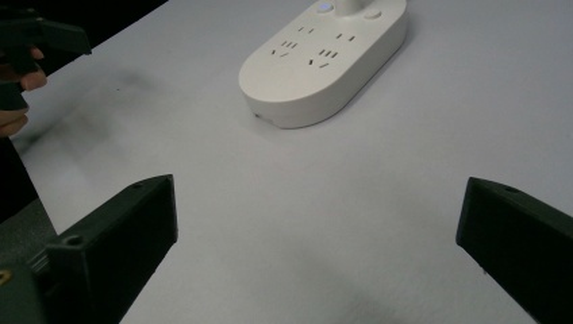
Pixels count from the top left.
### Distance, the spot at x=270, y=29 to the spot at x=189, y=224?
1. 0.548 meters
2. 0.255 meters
2

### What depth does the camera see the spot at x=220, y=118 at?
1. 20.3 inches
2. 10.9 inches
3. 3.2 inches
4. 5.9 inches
2

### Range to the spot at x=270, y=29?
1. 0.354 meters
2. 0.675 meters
1

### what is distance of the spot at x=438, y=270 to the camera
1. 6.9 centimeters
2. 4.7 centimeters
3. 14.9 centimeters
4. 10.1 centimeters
3

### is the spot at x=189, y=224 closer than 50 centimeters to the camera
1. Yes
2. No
1

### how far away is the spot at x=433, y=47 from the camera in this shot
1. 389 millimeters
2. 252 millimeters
2

